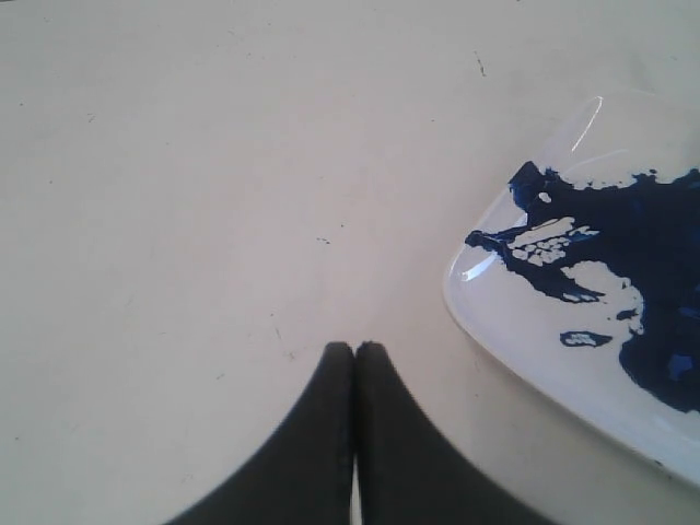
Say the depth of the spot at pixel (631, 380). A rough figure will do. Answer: 24 centimetres
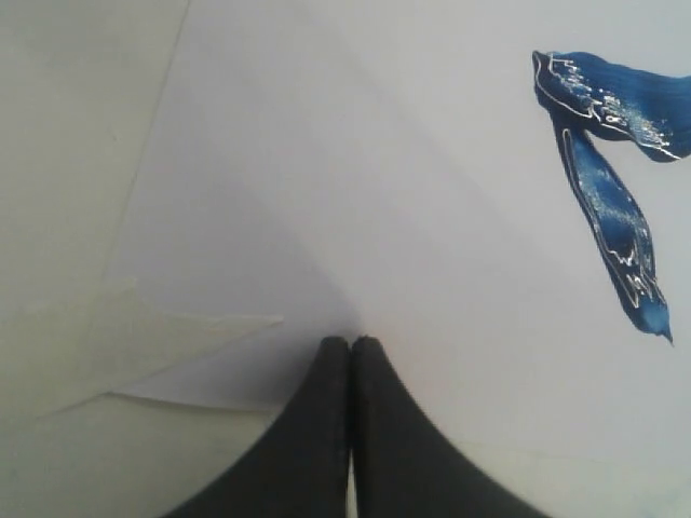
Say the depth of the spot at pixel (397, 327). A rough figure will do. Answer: 14 centimetres
